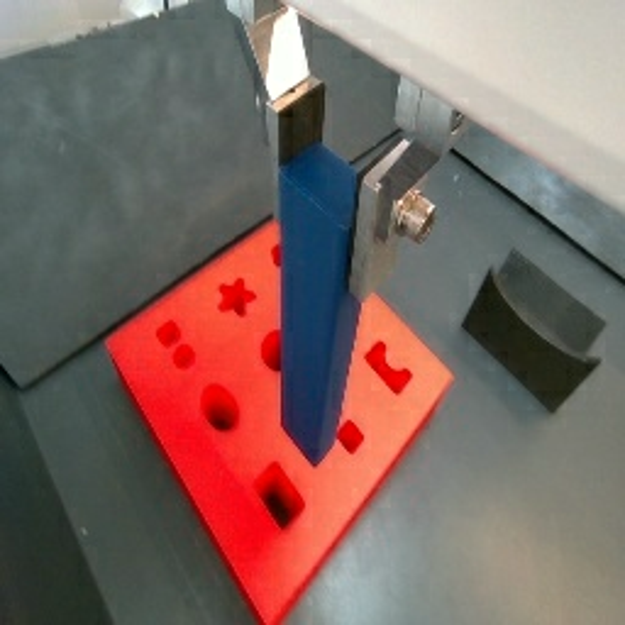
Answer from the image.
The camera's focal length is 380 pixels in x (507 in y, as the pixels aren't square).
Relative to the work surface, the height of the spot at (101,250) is 4.9 centimeters.
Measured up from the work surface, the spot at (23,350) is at 2.4 centimeters.
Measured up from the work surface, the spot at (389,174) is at 27.8 centimeters.
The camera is 34.2 centimeters above the work surface.
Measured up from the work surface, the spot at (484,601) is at 0.0 centimeters.
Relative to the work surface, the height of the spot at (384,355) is 4.4 centimeters.
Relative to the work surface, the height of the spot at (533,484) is 0.0 centimeters.
